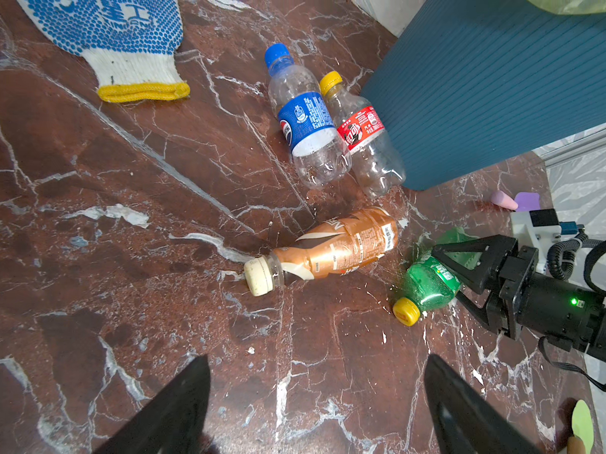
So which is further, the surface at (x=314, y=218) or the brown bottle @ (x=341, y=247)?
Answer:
The surface at (x=314, y=218)
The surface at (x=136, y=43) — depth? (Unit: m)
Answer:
0.255 metres
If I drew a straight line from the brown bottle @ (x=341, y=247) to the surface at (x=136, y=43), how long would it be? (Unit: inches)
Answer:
10.7 inches
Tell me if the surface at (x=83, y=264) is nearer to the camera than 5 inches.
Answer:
No
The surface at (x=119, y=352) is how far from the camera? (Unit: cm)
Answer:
20.3 centimetres
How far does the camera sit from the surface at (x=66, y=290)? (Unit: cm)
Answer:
19.9 centimetres
